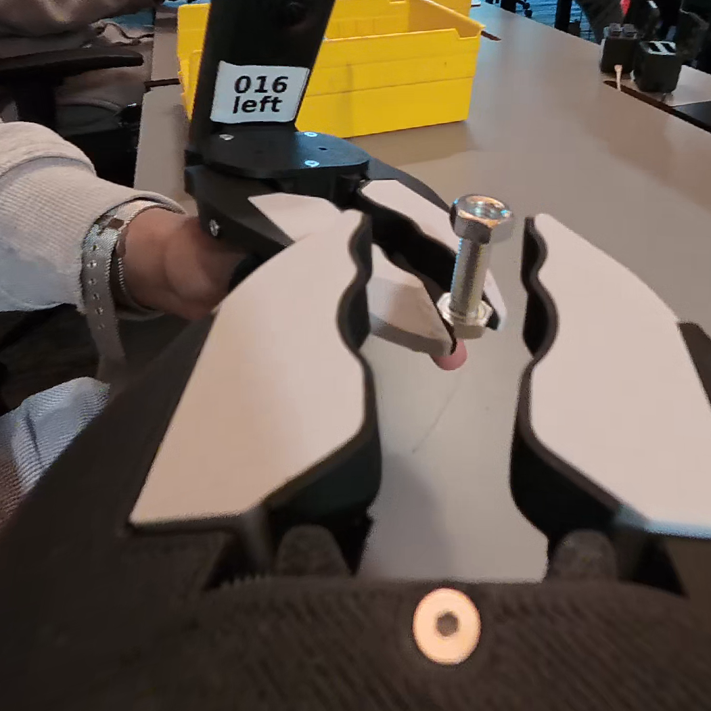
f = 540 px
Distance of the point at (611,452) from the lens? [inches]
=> 2.8 in
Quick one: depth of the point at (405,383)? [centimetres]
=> 29.9 cm
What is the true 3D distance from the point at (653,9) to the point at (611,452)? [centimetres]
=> 81.8 cm
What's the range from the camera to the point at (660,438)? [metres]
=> 0.071 m
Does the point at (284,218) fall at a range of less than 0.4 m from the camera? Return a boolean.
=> true
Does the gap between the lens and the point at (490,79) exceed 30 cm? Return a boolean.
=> true
